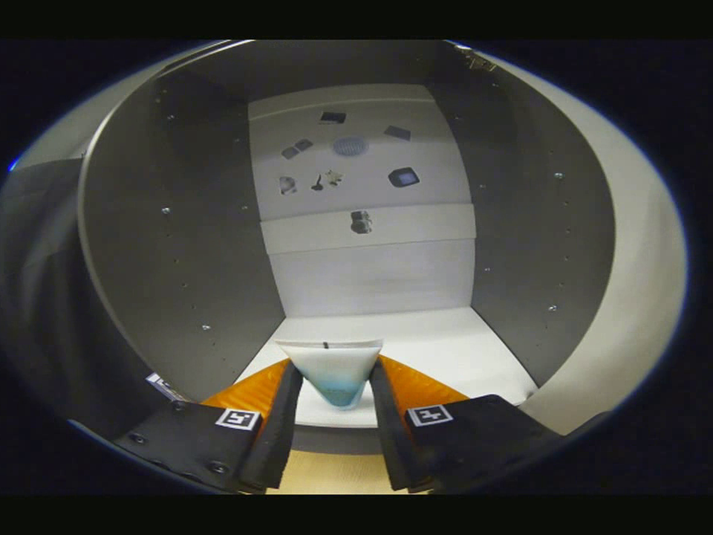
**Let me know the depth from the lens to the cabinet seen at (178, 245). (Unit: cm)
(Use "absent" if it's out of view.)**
20.5 cm

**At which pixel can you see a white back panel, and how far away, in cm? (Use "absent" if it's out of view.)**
(371, 276), 40.0 cm

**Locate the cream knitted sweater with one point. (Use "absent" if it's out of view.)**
absent

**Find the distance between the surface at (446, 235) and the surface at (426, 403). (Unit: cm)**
32.8 cm

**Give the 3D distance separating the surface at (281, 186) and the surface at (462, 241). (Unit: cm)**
31.3 cm

